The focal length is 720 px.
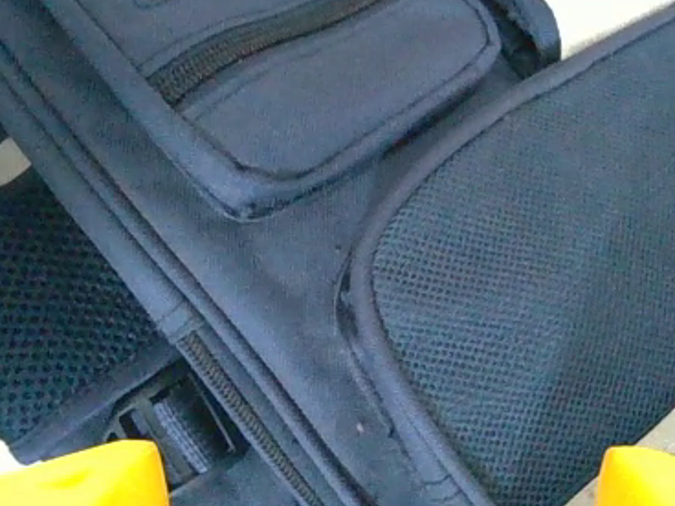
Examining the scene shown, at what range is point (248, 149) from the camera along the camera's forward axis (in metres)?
0.186

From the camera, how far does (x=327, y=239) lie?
0.648 ft

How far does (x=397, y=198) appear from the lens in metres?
0.191

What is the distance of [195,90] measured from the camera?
0.186 m

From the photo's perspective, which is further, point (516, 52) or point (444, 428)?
point (516, 52)

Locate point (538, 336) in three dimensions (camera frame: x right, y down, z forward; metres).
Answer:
(0.055, 0.023, 0.193)

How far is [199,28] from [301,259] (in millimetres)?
67

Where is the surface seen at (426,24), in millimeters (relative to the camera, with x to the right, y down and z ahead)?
(28, -72, 226)

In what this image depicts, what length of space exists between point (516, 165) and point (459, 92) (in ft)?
0.103

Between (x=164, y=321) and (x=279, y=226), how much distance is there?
3.9 centimetres

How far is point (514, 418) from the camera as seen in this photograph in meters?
0.185

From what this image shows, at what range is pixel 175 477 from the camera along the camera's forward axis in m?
0.207

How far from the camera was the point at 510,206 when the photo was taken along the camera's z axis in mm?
202

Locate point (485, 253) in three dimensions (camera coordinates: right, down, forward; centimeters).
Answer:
(4.0, 0.0, 19.4)

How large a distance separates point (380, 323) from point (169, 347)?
2.53 inches

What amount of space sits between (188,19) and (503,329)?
11.8 centimetres

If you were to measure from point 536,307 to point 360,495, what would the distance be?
70 mm

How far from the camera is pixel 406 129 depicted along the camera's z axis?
209mm

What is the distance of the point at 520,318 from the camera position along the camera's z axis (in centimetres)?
19.2
